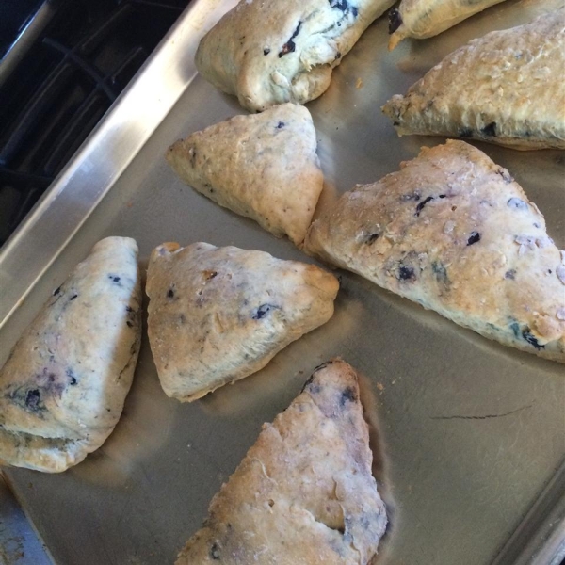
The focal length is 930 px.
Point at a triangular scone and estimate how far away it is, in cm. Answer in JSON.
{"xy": [300, 487], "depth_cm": 44.1}
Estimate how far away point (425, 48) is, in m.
0.522
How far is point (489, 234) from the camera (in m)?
0.435
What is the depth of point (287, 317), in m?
0.474
